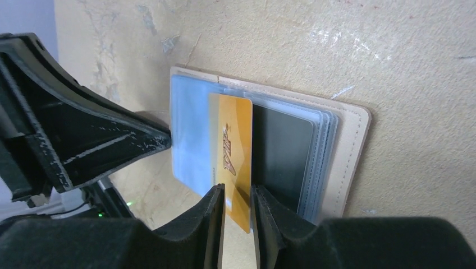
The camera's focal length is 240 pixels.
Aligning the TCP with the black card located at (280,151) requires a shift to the right.
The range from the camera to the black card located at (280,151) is 14.1 centimeters.
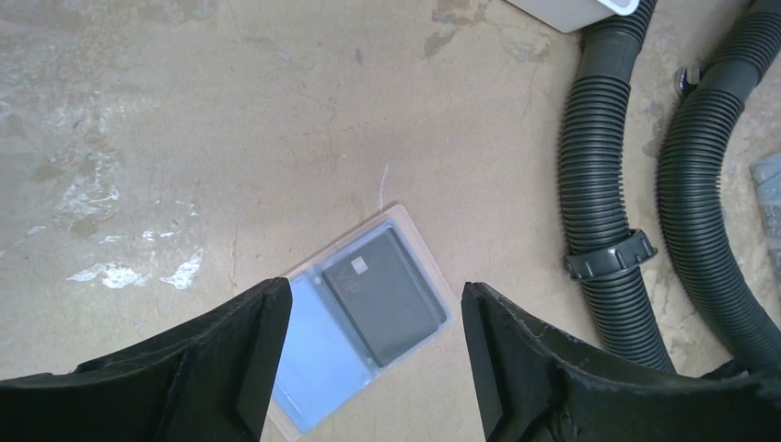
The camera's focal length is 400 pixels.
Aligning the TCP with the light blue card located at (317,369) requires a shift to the left.
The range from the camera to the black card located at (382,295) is 29.3 centimeters.
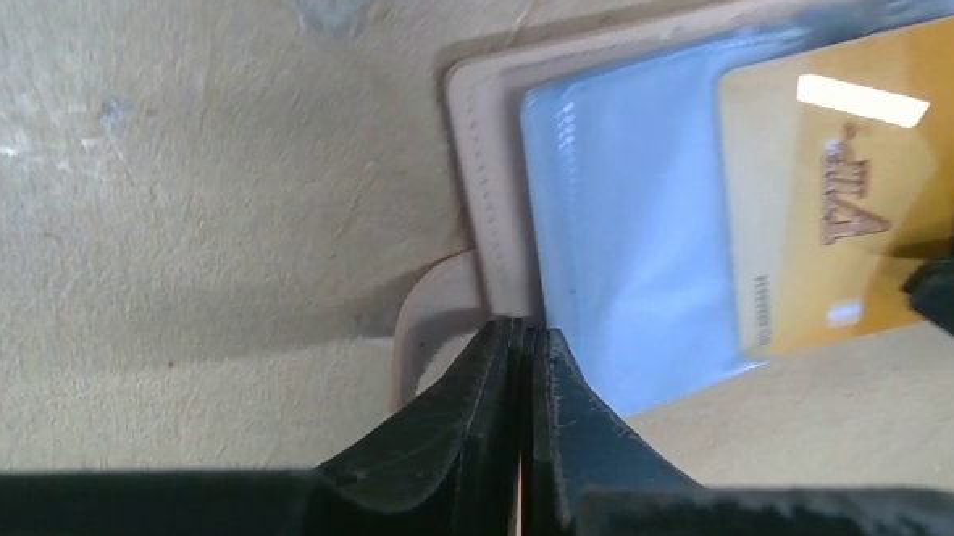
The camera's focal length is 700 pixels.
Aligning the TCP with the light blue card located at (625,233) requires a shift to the right.
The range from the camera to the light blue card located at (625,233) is 15.1 centimeters.
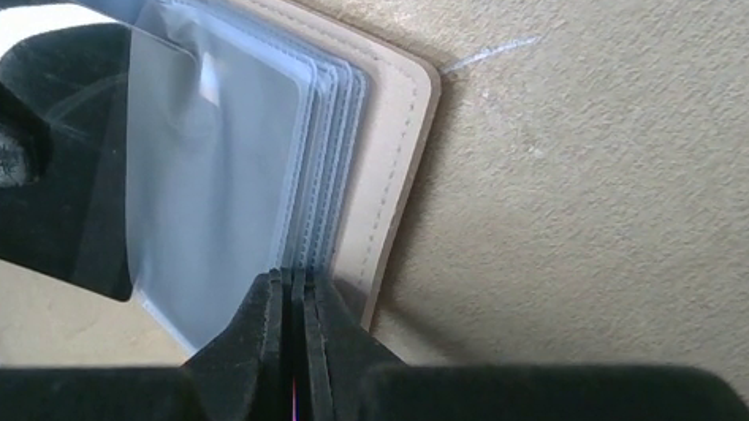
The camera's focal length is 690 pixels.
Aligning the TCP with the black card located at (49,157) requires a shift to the left.
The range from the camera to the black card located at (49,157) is 18.4 centimeters.
